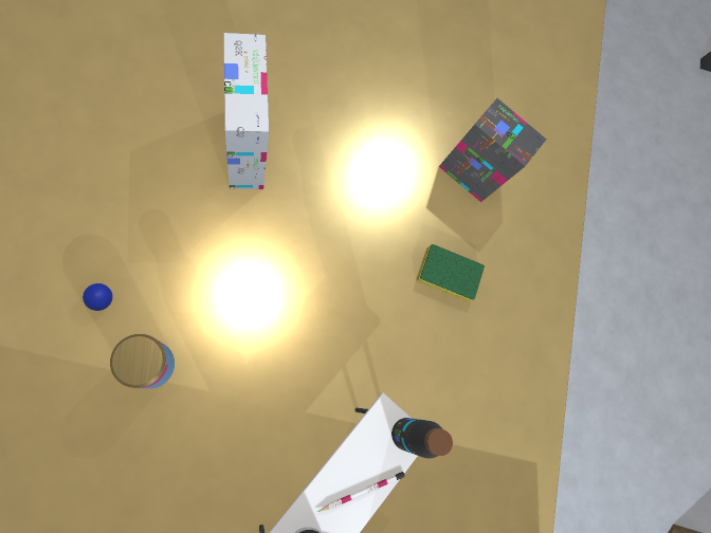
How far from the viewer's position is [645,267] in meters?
1.805

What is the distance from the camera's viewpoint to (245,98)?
74.5 cm

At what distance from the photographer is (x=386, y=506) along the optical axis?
87.2 centimetres

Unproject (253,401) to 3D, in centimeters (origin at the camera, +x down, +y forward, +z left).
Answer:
(21.4, 86.7, 16.2)

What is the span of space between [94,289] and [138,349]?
0.144 meters

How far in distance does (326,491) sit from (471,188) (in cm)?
57.9

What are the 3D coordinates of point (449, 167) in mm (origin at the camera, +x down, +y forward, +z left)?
(-180, 1005, -170)

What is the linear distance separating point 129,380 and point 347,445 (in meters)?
0.310

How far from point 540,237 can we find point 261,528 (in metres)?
0.690

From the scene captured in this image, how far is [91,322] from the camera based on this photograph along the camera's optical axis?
2.776ft

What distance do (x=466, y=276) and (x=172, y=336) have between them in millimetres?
499

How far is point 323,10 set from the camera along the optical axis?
105.4 cm

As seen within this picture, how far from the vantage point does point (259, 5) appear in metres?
1.029

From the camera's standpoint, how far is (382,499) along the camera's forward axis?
0.745 meters

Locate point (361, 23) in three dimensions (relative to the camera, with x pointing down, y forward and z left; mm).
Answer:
(-469, 1063, -11)

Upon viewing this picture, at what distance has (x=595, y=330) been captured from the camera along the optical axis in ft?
5.639

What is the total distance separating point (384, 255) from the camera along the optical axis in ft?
3.168

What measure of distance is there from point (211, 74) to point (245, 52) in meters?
0.247
